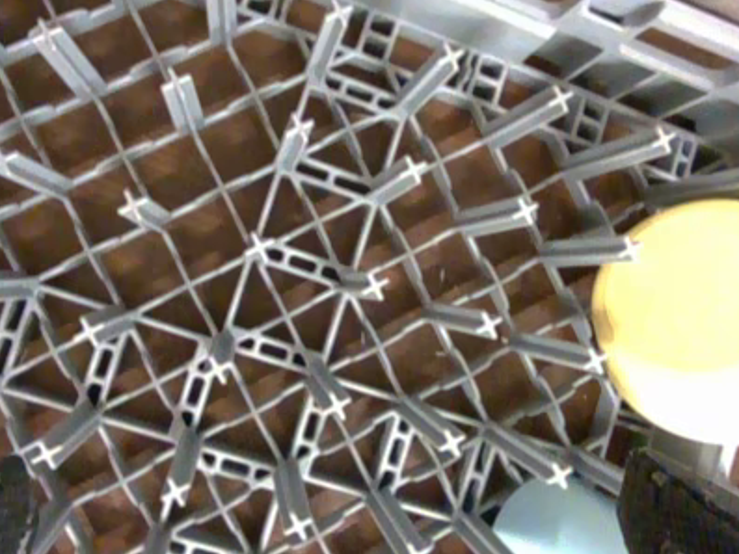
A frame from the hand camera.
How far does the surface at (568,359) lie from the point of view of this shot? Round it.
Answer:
33 cm.
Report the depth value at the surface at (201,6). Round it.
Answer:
32 cm.
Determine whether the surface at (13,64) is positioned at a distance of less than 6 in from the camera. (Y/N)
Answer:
N.
